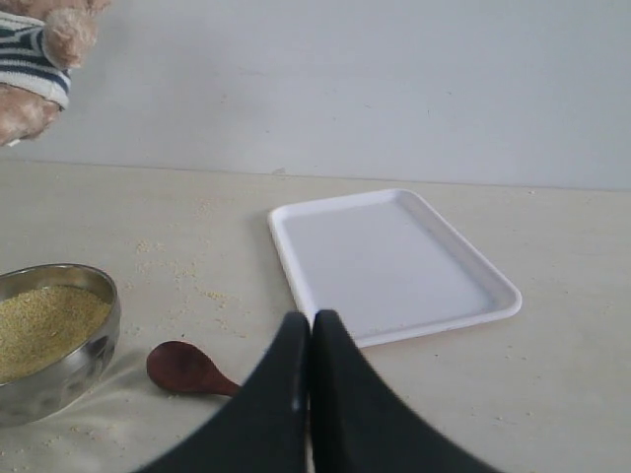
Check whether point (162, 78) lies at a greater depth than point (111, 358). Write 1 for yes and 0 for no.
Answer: 1
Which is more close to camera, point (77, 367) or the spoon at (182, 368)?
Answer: Looks like point (77, 367).
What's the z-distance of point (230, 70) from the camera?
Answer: 0.658m from the camera.
